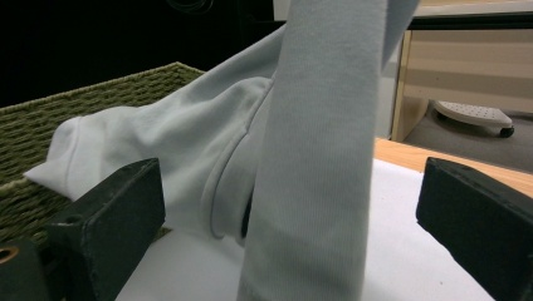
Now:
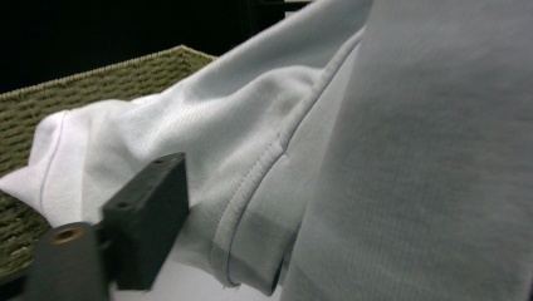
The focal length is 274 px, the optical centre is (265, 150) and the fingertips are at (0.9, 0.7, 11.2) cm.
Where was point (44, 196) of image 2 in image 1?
[68, 180]
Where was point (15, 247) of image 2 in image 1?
[37, 230]
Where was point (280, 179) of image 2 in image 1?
[245, 149]
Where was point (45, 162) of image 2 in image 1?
[68, 155]
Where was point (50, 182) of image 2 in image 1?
[73, 170]
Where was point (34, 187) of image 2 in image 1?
[60, 174]
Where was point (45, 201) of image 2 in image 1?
[70, 184]
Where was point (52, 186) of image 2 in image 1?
[74, 172]
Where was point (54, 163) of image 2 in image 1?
[75, 156]
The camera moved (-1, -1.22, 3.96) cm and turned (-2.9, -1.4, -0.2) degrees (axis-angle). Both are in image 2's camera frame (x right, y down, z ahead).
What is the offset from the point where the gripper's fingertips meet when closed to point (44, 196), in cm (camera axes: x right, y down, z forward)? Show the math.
Same point in image 1: (68, 180)
Lens distortion: small
With the camera's turn undone = (68, 180) rotated by (2.9, 1.4, 0.2) degrees = (79, 165)
Shift in x = 79 − 44 = 35 px
Pixels from centre = 79 − 265 = -186 px
Depth = (focal length × move right − pixels from centre × move ahead) ÷ shift = (274 × (-1) − (-186) × 3.96) ÷ 35 = (-274 − (-736.56)) ÷ 35 = 462.56 ÷ 35 = 13.2 cm
Right of the camera ≈ -10.8 cm
Down from the camera ≈ 2.3 cm
From the fingertips = (right, down, depth) − fingertips = (-10.8, 2.3, 13.2) − (0.9, 0.7, 11.2) = (-11.7, 1.6, 2.0) cm
Is that point where the fingertips would close? no
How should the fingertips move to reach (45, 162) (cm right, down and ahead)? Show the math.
Same point in image 1: (68, 155)
Lens distortion: small
With the camera's turn undone = (68, 155) rotated by (2.9, 1.4, 0.2) degrees = (78, 140)
Shift in x = 78 − 45 = 33 px
Pixels from centre = 78 − 265 = -187 px
Depth = (focal length × move right − pixels from centre × move ahead) ÷ shift = (274 × (-1) − (-187) × 3.96) ÷ 33 = (-274 − (-740.52)) ÷ 33 = 466.52 ÷ 33 = 14.1 cm
Right of the camera = (x − centre x) × depth ÷ focal length = (45 − 265) × 14.1 ÷ 274 = -11.3 cm
Down from the camera = (y − centre y) × depth ÷ focal length = (162 − 150) × 14.1 ÷ 274 = 0.6 cm
From the fingertips = (right, down, depth) − fingertips = (-11.3, 0.6, 14.1) − (0.9, 0.7, 11.2) = (-12.2, -0.1, 2.9) cm
Is that point where the fingertips would close? no
